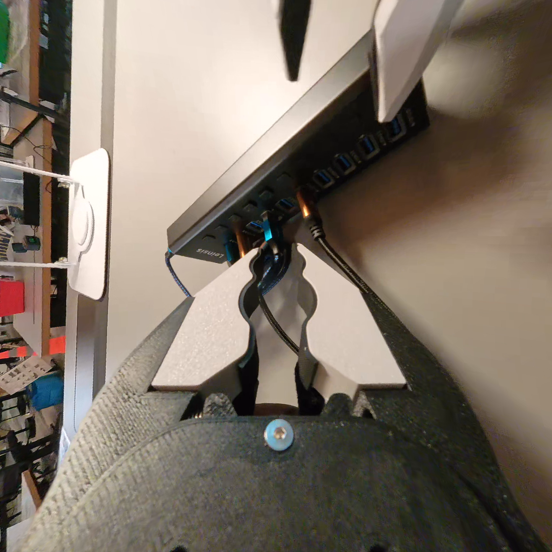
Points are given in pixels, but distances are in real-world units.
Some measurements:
Q: Now find how far pixel (97, 194) is from pixel (287, 39).
A: Straight line: 38.2 cm.
Q: Find the distance between pixel (203, 178) and pixel (483, 282).
A: 22.6 cm
Q: What depth would a depth sensor at the camera report for pixel (514, 442)?
A: Roughly 10.6 cm from the viewpoint.
Q: How far is pixel (514, 442) to pixel (18, 48)?
A: I get 222.8 cm.
